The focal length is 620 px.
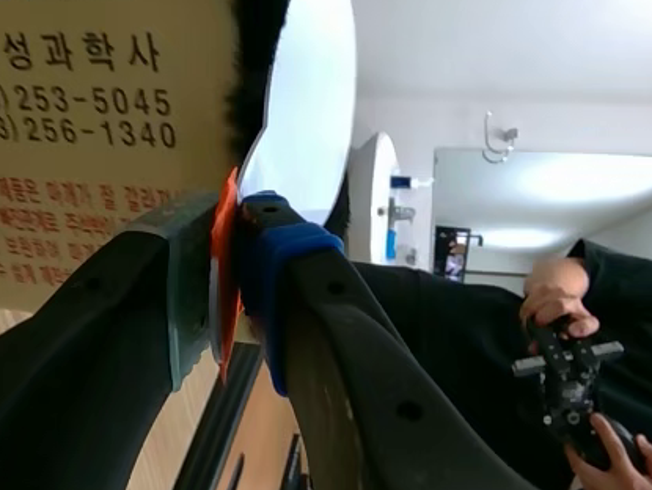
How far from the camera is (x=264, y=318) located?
0.349 feet

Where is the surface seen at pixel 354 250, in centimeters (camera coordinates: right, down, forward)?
(9.7, 1.7, 220.4)

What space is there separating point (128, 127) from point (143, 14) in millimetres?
27

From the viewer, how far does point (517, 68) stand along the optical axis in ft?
7.14

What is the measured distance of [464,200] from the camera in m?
2.86

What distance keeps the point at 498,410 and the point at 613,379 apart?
17.2 cm

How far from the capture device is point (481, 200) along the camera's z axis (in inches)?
111.75

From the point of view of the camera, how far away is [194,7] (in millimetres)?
115

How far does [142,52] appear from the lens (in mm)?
123

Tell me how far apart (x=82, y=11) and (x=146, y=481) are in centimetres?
29.8

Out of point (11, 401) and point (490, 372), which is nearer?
point (11, 401)

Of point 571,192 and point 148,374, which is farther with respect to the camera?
point 571,192

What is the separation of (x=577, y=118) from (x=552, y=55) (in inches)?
16.40

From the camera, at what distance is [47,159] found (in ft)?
0.47

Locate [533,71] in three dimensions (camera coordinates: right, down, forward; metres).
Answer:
(0.734, -0.617, 2.175)

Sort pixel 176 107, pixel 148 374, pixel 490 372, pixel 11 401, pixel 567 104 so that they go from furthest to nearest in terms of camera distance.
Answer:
1. pixel 567 104
2. pixel 490 372
3. pixel 176 107
4. pixel 148 374
5. pixel 11 401

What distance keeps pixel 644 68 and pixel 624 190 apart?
0.66m

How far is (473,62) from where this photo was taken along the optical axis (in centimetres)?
215.7

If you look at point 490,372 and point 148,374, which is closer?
point 148,374

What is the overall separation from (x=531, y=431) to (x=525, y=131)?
179.7 cm

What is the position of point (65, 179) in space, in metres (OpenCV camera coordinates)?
(-0.064, -0.016, 0.147)

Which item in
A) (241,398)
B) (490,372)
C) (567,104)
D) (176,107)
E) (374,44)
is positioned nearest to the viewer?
(176,107)

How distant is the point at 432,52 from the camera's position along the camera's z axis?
2121 millimetres
